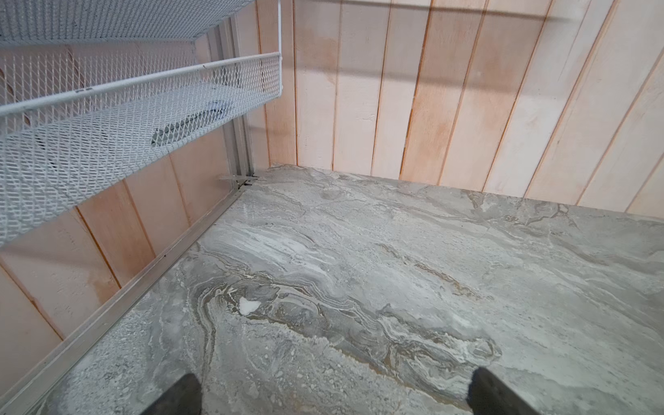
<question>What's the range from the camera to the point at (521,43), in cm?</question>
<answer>roughly 37.1cm</answer>
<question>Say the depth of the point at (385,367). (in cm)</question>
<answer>roughly 21.0cm</answer>
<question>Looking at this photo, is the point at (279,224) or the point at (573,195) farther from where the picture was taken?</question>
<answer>the point at (573,195)</answer>
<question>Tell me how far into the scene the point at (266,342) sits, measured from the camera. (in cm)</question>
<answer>roughly 22.5cm</answer>
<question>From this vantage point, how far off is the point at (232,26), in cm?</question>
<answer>roughly 41.7cm</answer>
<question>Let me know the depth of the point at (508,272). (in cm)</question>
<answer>roughly 30.3cm</answer>
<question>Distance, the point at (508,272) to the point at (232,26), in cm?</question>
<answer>roughly 47.8cm</answer>
